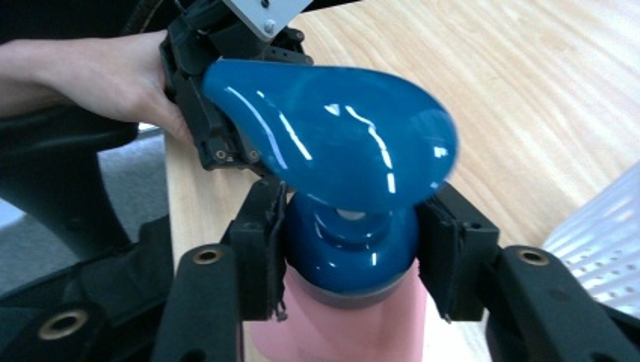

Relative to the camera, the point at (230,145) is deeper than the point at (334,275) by 122 millimeters.
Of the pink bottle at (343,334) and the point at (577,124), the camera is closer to the pink bottle at (343,334).
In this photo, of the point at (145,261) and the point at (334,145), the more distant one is the point at (145,261).
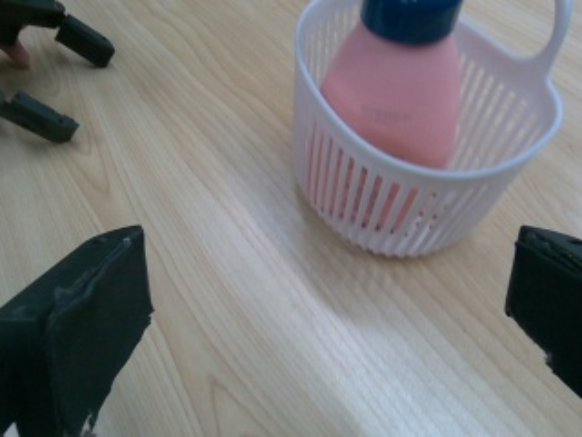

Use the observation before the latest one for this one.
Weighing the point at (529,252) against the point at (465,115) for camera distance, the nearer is the point at (529,252).
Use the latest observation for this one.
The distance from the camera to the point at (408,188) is 158 millimeters.
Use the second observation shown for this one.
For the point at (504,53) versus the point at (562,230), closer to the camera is the point at (504,53).
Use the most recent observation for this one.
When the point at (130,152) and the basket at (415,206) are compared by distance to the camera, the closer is the basket at (415,206).
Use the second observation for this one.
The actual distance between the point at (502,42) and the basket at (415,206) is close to 264 millimeters.
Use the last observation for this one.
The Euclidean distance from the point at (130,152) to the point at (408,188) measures 202 millimeters.
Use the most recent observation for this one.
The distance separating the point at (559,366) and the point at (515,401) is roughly 137 millimeters.
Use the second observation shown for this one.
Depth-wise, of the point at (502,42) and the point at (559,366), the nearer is the point at (559,366).
